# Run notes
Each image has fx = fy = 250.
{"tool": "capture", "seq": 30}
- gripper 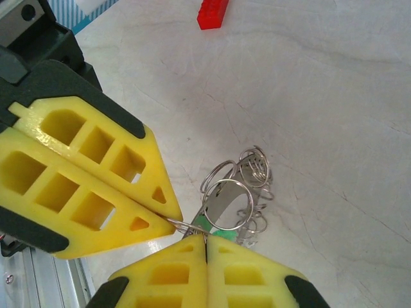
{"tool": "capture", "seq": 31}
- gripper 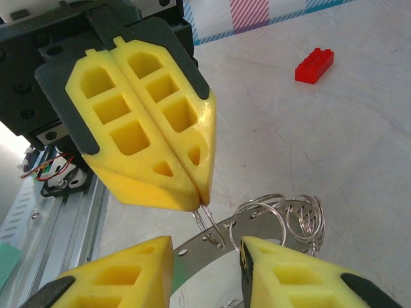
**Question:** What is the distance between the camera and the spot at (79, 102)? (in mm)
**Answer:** 84 mm.

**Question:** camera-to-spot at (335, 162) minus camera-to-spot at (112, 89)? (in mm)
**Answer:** 186 mm.

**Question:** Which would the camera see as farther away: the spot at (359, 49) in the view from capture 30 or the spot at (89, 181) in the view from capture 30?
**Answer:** The spot at (359, 49) in the view from capture 30.

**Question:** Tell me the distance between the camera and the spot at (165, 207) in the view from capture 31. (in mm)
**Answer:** 89 mm.

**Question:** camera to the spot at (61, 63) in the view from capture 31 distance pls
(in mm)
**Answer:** 90 mm.

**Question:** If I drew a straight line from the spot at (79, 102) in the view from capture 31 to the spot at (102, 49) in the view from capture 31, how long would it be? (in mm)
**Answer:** 26 mm.

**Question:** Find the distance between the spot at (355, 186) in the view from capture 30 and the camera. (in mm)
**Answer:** 219 mm.

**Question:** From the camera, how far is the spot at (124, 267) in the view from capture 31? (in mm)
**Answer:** 71 mm.

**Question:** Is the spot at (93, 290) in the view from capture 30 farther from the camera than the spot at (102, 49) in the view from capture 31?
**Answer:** Yes.

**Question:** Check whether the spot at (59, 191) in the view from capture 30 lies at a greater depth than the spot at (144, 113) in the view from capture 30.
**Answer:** No.

